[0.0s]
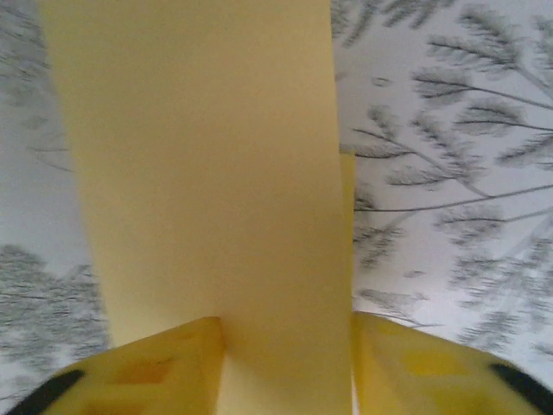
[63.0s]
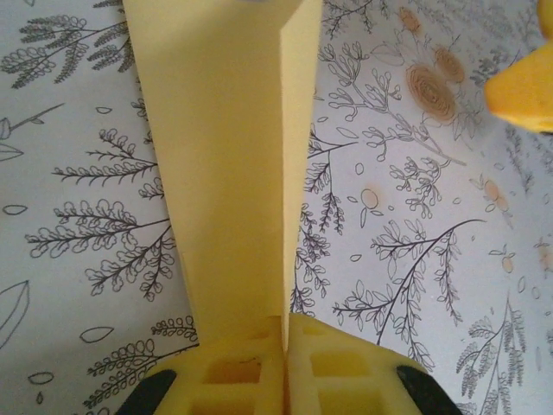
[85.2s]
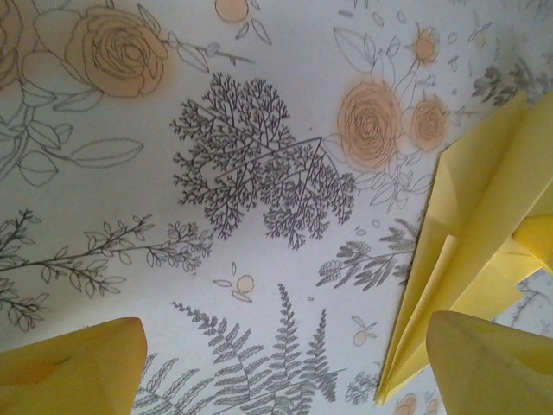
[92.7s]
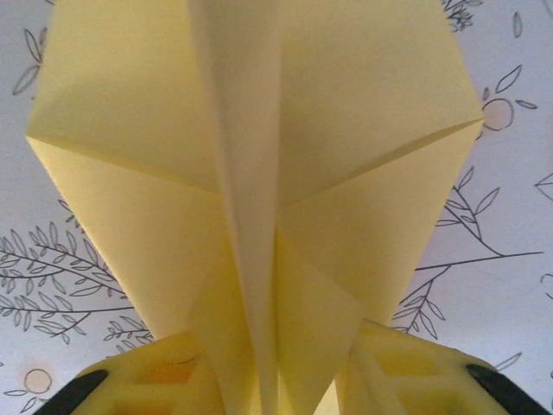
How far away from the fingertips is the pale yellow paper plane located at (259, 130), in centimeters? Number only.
5.5
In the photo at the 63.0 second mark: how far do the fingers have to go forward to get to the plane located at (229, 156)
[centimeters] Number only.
2.7
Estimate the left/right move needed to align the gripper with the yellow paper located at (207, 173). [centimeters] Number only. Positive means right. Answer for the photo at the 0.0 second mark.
-2.4
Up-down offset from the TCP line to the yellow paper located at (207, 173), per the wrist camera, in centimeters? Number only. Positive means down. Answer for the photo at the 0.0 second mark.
-3.5
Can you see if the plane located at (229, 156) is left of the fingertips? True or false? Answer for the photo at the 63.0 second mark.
true
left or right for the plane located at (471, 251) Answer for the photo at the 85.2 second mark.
right
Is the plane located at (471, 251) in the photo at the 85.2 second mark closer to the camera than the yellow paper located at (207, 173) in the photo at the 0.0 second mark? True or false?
false
